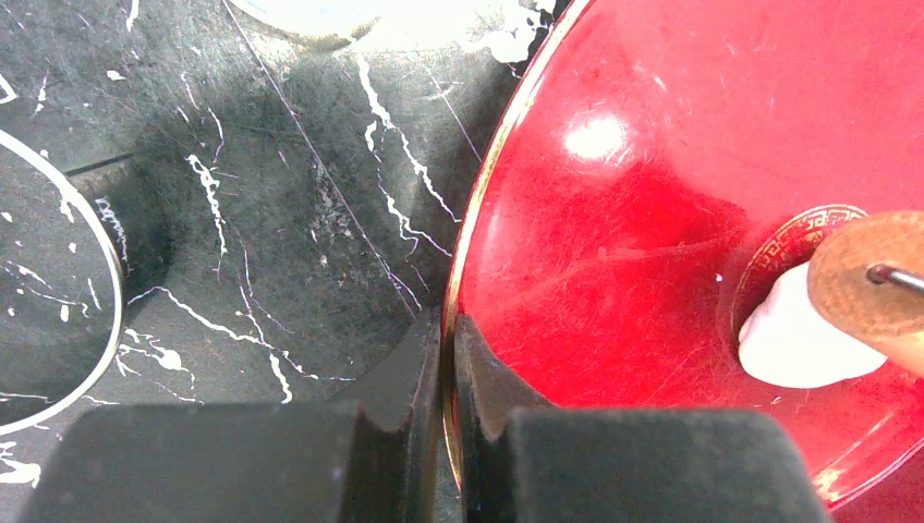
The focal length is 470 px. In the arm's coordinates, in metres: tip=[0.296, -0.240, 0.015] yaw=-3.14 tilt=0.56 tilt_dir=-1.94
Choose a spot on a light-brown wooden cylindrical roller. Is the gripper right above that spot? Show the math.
Light-brown wooden cylindrical roller: at (871, 309)
Where the gripper would land: (445, 320)
Gap right in the image ≈ 0.111 m
Gap up in the image ≈ 0.013 m
Image right, in the arm's axes = (cos(yaw), sin(yaw)) = (cos(-3.14), sin(-3.14)) = (-1.000, -0.002)
Image up, in the arm's axes = (-sin(yaw), cos(yaw)) = (0.002, -1.000)
Move = gap right * image right + gap up * image up = 0.111 * (-1.000, -0.002) + 0.013 * (0.002, -1.000) = (-0.111, -0.013) m
Goal = tip + move = (0.296, -0.240) + (-0.111, -0.013) = (0.185, -0.253) m
Length of the move = sqrt((-0.111)^2 + (-0.013)^2) = 0.112 m
Lined up (within 0.02 m)? 0.112 >= 0.02, so no
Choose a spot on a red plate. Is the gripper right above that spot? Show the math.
Red plate: at (710, 131)
Where the gripper would land: (445, 320)
Gap right in the image ≈ 0.085 m
Gap up in the image ≈ 0.058 m
Image right, in the arm's axes = (cos(yaw), sin(yaw)) = (cos(-3.14), sin(-3.14)) = (-1.000, -0.002)
Image up, in the arm's axes = (-sin(yaw), cos(yaw)) = (0.002, -1.000)
Move = gap right * image right + gap up * image up = 0.085 * (-1.000, -0.002) + 0.058 * (0.002, -1.000) = (-0.085, -0.058) m
Goal = tip + move = (0.296, -0.240) + (-0.085, -0.058) = (0.211, -0.298) m
Length of the move = sqrt((-0.085)^2 + (-0.058)^2) = 0.103 m
Lined up (within 0.02 m)? 0.103 >= 0.02, so no
